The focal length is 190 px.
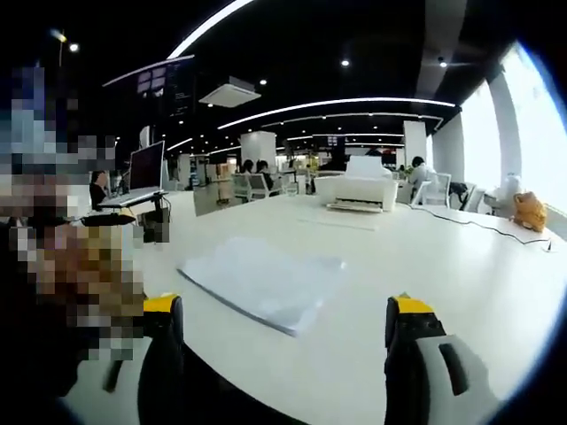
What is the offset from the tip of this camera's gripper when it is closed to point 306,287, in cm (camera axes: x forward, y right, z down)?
(16.5, 2.7, 6.5)

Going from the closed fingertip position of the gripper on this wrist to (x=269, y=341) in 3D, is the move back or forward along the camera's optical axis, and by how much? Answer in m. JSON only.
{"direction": "forward", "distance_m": 0.059}

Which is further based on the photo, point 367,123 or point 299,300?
point 367,123

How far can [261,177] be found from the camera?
127.31 inches

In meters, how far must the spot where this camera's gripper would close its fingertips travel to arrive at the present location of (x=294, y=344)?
0.110

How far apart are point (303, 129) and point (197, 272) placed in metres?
6.392

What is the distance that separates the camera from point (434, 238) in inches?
17.06

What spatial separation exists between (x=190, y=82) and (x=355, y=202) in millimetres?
1028

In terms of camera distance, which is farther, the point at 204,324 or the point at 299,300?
the point at 299,300

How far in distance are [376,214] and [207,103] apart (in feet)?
12.682

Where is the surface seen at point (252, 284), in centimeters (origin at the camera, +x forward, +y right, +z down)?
(30.4, -5.3, 12.0)

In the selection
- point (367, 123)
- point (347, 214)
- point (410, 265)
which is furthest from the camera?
point (367, 123)

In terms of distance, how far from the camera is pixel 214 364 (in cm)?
14.5

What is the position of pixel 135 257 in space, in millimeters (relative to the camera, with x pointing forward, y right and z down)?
(389, -416, 118)

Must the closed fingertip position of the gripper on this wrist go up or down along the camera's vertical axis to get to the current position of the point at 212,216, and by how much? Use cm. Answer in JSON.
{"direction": "up", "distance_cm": 5.0}

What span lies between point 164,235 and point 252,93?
133.32 inches

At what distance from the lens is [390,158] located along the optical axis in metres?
4.993

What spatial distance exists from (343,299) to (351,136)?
244.41 inches

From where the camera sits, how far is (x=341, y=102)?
11.980 feet

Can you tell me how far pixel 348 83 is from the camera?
2.964 metres

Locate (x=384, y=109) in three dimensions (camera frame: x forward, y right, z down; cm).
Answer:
(401.9, 281.9, -295.8)

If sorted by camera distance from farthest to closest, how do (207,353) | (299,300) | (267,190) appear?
(267,190), (299,300), (207,353)

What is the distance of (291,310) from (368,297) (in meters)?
0.126

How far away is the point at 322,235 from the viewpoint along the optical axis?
54.2 cm

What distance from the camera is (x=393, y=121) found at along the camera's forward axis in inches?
178.72

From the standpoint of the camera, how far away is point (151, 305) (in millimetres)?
72

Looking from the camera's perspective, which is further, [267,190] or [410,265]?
[267,190]
